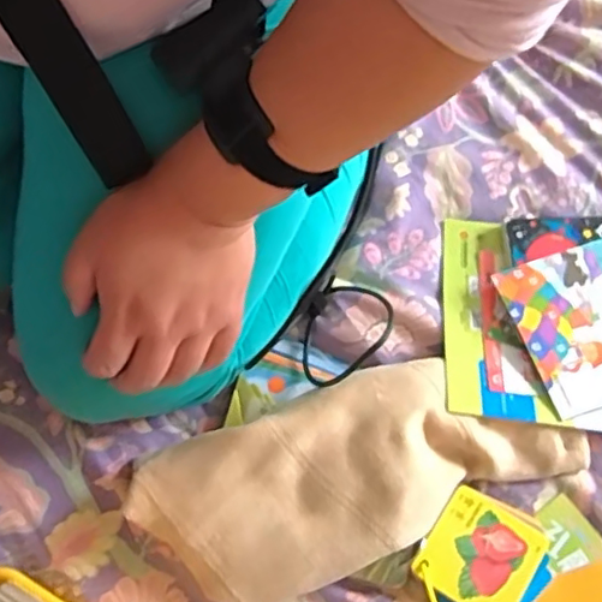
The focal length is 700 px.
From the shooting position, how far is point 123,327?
424mm

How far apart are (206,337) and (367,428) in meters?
0.163

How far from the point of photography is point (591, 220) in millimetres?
628

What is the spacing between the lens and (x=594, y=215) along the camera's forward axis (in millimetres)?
631

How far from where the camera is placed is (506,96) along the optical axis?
673 mm

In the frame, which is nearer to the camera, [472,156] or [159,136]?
[159,136]

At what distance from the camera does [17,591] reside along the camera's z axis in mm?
491

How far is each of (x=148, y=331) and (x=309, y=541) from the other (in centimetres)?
21.4

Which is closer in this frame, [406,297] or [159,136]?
[159,136]

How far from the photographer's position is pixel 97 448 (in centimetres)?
57.2

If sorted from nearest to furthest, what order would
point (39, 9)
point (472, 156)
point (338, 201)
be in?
point (39, 9), point (338, 201), point (472, 156)

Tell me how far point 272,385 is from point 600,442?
0.891ft

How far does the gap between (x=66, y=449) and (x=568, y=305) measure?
0.435 meters

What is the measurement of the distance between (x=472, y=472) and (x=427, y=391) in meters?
0.077

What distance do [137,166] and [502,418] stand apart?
1.120 feet

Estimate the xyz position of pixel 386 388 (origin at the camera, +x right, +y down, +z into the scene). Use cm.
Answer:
(6.7, 6.9, 54.8)

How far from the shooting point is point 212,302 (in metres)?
0.433

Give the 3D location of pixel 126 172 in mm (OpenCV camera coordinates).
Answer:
(-100, -74, 409)

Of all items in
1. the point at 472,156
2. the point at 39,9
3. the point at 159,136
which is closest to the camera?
the point at 39,9

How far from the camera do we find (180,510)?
52.1 cm

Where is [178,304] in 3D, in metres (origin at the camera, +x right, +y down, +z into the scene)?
(-0.074, 0.002, 0.425)

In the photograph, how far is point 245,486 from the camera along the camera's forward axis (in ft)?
1.722

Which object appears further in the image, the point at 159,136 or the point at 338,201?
the point at 338,201
